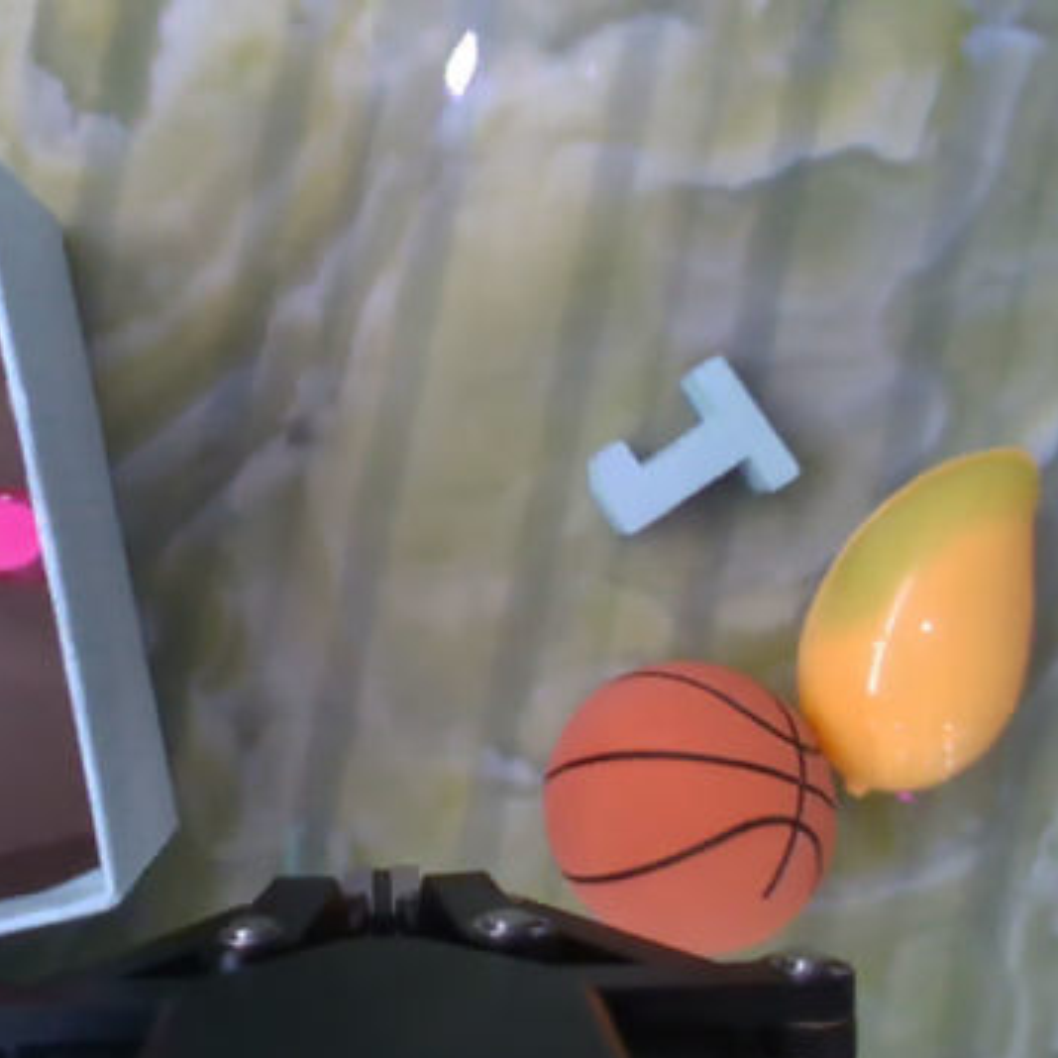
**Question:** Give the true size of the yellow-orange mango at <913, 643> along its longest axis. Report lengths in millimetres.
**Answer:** Around 68 mm

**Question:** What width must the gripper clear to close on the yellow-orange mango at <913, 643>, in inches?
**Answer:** Around 1.8 in

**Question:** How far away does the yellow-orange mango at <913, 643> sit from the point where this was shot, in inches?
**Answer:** Around 11.2 in

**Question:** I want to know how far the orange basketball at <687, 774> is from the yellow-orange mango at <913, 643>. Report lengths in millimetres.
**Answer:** Around 63 mm

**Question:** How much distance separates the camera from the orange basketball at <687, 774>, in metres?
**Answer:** Around 0.260 m

